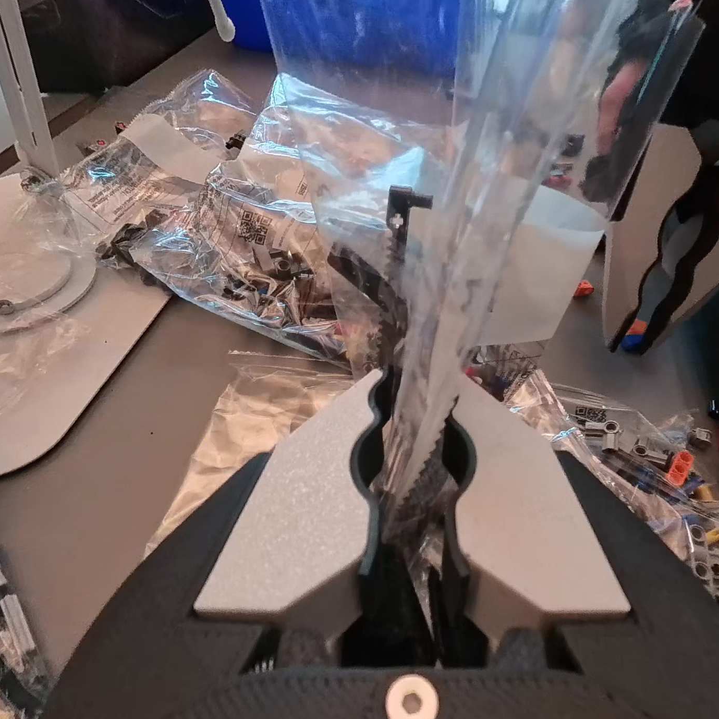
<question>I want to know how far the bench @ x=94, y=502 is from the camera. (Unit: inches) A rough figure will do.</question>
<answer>8</answer>
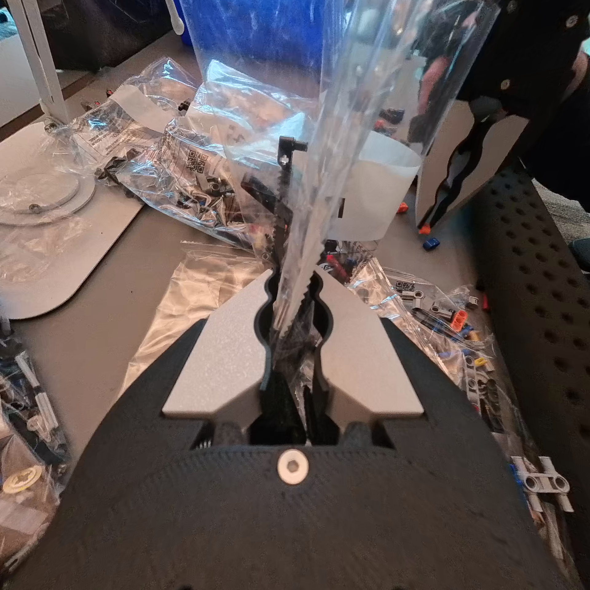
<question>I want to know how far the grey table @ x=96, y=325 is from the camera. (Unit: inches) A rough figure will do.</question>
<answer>7</answer>
